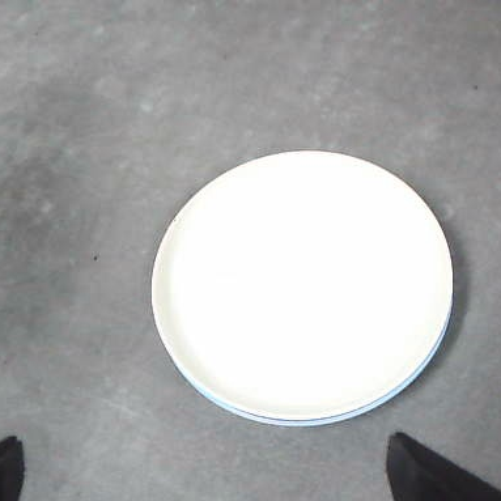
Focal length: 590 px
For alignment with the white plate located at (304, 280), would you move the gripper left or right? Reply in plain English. The side of the gripper that the white plate is on is the right.
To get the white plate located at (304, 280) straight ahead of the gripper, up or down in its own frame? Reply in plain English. To aim directly at the white plate located at (304, 280), the end effector must shift, in its own frame, down.
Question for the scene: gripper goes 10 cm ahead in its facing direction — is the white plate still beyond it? Yes.
